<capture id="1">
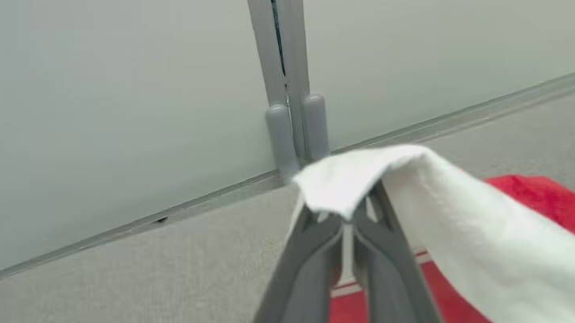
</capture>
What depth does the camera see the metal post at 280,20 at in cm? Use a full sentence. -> The distance between the camera and the metal post at 280,20 comes out to 55.9 centimetres.
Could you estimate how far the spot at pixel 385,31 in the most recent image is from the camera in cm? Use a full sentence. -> The camera is separated from the spot at pixel 385,31 in the most recent image by 61.8 centimetres.
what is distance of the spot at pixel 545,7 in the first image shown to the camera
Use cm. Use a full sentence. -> The camera sees the spot at pixel 545,7 in the first image shown at a depth of 68.5 centimetres.
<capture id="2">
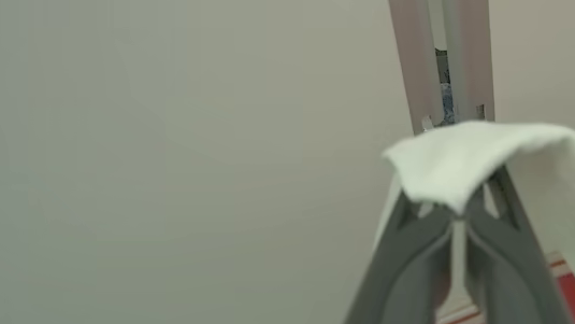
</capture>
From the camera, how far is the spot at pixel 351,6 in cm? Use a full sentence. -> The camera is separated from the spot at pixel 351,6 by 39.1 centimetres.
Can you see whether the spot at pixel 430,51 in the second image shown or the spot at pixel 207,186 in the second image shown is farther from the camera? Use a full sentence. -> When the spot at pixel 430,51 in the second image shown and the spot at pixel 207,186 in the second image shown are compared by camera distance, the farther is the spot at pixel 207,186 in the second image shown.
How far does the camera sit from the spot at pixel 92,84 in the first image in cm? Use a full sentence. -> As far as I can tell, the spot at pixel 92,84 in the first image is 54.0 centimetres from the camera.
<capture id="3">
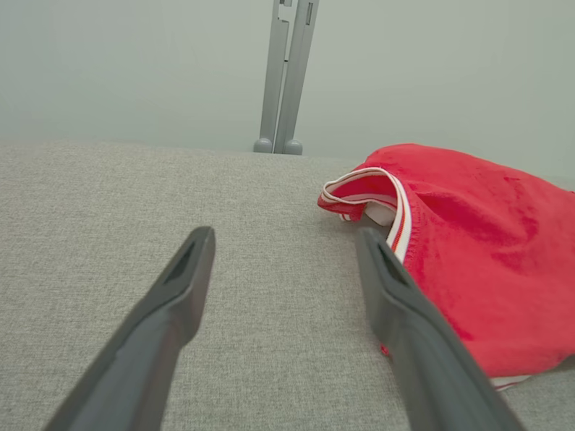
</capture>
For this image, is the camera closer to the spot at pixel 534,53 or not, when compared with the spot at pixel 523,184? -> No
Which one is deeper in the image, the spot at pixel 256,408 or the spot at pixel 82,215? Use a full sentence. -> Of the spot at pixel 82,215 and the spot at pixel 256,408, the more remote from the camera is the spot at pixel 82,215.
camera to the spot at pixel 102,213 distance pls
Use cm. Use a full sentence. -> The camera sees the spot at pixel 102,213 at a depth of 28.9 centimetres.
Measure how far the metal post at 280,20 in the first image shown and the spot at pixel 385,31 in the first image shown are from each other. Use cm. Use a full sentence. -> The real-world distance between the metal post at 280,20 in the first image shown and the spot at pixel 385,31 in the first image shown is approximately 18.0 centimetres.
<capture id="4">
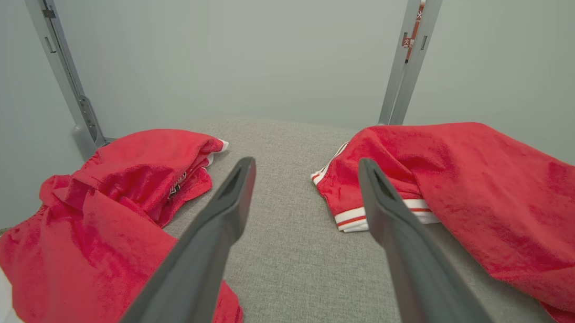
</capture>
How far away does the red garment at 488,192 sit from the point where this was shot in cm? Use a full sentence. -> The camera sees the red garment at 488,192 at a depth of 22.8 centimetres.
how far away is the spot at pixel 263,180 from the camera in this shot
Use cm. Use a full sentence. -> Looking through the camera, the spot at pixel 263,180 is about 33.4 centimetres away.
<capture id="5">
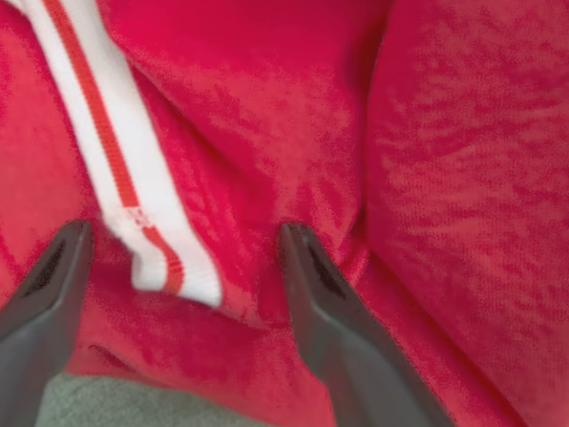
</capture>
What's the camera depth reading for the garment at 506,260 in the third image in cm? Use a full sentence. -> In camera coordinates, the garment at 506,260 in the third image has a depth of 28.9 centimetres.
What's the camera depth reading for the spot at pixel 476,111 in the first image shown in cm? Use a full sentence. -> From the lens, the spot at pixel 476,111 in the first image shown is about 83.0 centimetres away.
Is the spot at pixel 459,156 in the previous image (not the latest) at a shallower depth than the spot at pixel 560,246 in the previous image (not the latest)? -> No
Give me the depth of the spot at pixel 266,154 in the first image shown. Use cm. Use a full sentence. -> Measured from the camera, the spot at pixel 266,154 in the first image shown is 73.2 centimetres away.
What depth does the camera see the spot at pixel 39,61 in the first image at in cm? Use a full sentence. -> The range from the camera to the spot at pixel 39,61 in the first image is 50.0 centimetres.
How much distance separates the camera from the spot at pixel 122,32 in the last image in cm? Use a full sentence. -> The distance from the camera to the spot at pixel 122,32 in the last image is 9.8 centimetres.
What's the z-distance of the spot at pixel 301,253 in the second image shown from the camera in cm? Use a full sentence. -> The distance from the camera to the spot at pixel 301,253 in the second image shown is 54.0 centimetres.
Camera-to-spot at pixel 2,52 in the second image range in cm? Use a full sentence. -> From the lens, the spot at pixel 2,52 in the second image is about 40.3 centimetres away.
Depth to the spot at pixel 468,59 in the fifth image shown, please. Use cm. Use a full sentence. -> From where the picture was taken, the spot at pixel 468,59 in the fifth image shown is about 10.3 centimetres away.
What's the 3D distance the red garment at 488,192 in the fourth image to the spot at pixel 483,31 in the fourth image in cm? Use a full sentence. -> Taking depth into account, the red garment at 488,192 in the fourth image and the spot at pixel 483,31 in the fourth image are 59.4 centimetres apart.
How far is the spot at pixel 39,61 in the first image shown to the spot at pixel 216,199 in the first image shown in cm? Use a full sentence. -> A string stretched from the spot at pixel 39,61 in the first image shown to the spot at pixel 216,199 in the first image shown would measure 36.5 centimetres.
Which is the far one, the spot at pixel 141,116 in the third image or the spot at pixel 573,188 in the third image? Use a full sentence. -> Of the two, the spot at pixel 141,116 in the third image and the spot at pixel 573,188 in the third image, the farther is the spot at pixel 141,116 in the third image.
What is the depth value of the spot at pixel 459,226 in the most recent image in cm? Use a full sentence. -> The camera depth at the spot at pixel 459,226 in the most recent image is 11.3 centimetres.
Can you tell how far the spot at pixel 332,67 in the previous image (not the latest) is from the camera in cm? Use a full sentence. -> The depth of the spot at pixel 332,67 in the previous image (not the latest) is 71.0 centimetres.
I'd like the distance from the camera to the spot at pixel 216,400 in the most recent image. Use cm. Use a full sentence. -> The distance from the camera to the spot at pixel 216,400 in the most recent image is 11.0 centimetres.
